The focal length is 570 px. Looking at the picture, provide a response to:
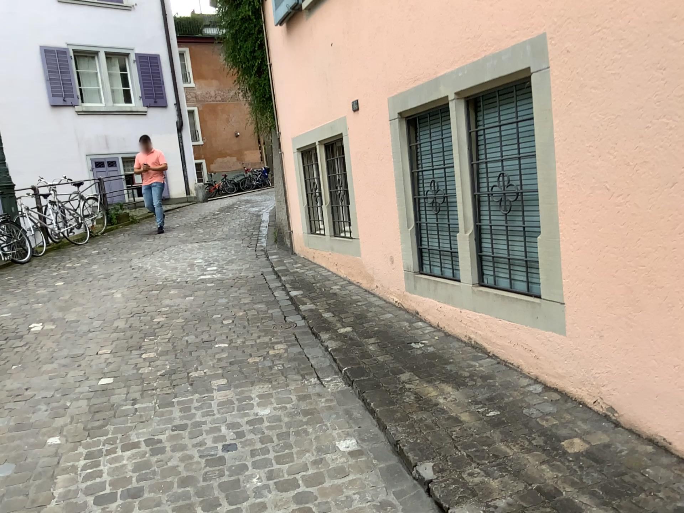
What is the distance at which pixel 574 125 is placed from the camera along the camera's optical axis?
2.43 metres

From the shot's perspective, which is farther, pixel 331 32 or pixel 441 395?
pixel 331 32

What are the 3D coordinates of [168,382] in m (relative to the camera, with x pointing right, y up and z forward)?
(-0.99, -0.74, 3.34)

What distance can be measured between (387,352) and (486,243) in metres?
0.87

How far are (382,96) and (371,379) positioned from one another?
207 cm

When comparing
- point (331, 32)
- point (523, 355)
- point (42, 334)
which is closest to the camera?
point (523, 355)

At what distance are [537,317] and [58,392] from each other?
8.83 feet

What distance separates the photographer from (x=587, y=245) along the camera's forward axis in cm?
248

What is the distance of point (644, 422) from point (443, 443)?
821mm

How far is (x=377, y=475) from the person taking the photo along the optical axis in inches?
91.5

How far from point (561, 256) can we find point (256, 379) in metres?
1.80

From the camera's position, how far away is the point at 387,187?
165 inches

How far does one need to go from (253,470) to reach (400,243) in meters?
2.15

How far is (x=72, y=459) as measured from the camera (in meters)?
2.57

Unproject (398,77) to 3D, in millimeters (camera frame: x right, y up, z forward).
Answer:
(414, 1197, 3791)

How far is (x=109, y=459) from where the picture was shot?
2555 millimetres

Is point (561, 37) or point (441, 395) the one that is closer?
point (561, 37)

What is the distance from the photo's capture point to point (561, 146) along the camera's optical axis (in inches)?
98.8

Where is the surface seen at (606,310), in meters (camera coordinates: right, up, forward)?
(1.16, -0.23, 2.44)

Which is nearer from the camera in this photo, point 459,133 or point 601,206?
point 601,206

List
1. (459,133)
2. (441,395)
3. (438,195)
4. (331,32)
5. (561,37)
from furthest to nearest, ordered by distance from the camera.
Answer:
(331,32) → (438,195) → (459,133) → (441,395) → (561,37)

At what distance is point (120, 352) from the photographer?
12.7 feet

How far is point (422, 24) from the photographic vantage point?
3.43m
